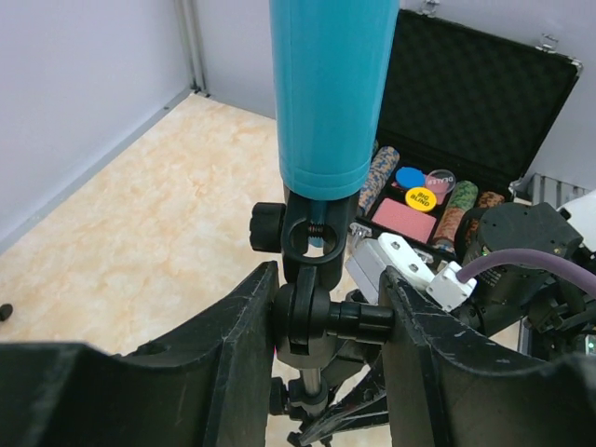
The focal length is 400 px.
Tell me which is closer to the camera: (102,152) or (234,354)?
(234,354)

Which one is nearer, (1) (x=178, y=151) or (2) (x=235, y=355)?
(2) (x=235, y=355)

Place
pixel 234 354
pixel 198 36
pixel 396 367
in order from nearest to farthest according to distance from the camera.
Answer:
pixel 234 354, pixel 396 367, pixel 198 36

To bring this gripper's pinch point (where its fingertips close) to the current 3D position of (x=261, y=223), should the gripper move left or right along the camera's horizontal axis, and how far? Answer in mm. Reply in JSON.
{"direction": "left", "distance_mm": 23}

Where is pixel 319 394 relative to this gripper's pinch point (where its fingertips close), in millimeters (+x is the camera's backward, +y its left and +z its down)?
(-163, -6, 114)

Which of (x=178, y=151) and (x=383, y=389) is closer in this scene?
(x=383, y=389)

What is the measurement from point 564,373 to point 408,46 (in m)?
0.689

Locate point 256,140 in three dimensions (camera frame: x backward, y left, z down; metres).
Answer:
(-0.771, 0.077, -0.158)

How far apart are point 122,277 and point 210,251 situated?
0.123 m

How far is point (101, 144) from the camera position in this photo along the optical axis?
29.14 inches

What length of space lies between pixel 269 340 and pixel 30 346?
87mm

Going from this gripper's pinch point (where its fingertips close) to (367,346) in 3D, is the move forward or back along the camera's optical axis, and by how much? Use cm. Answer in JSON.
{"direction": "forward", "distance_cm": 16.1}

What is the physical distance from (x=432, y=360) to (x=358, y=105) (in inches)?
2.78

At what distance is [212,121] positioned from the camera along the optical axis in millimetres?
804

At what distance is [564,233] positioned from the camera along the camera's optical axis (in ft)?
0.840

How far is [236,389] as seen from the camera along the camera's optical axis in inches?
3.15

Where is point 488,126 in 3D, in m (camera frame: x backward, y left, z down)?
(-0.640, -0.314, -0.160)

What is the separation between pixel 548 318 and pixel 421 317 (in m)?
0.280

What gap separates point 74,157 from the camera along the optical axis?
69.7 centimetres

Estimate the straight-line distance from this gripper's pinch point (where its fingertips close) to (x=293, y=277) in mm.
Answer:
23

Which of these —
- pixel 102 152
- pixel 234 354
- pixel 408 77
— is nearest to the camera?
pixel 234 354

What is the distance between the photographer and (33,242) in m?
0.606

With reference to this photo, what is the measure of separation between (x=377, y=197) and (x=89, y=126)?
1.635ft

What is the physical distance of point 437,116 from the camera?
674 millimetres

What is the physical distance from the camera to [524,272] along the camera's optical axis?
0.244 meters

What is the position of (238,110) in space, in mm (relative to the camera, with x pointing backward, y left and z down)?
(-832, 119, -231)

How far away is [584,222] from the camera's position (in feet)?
0.989
